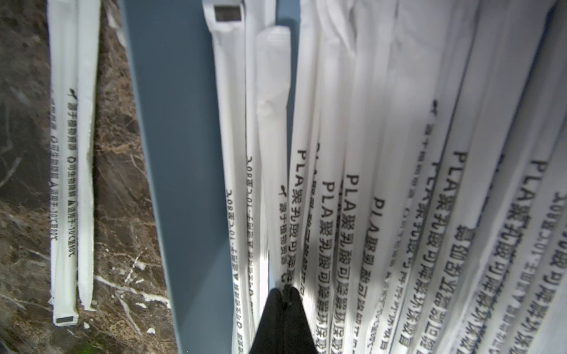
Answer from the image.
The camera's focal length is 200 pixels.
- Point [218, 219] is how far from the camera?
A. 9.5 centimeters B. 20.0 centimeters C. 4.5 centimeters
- A
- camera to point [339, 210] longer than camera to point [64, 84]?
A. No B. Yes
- A
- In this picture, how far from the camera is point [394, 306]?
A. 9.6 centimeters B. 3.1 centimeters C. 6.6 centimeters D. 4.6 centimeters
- A
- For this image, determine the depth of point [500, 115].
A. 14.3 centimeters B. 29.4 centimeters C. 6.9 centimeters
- C
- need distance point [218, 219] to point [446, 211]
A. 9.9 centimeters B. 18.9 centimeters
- A
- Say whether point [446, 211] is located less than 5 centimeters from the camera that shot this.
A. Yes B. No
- B
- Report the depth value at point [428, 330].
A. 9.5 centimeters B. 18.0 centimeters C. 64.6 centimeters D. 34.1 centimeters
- A
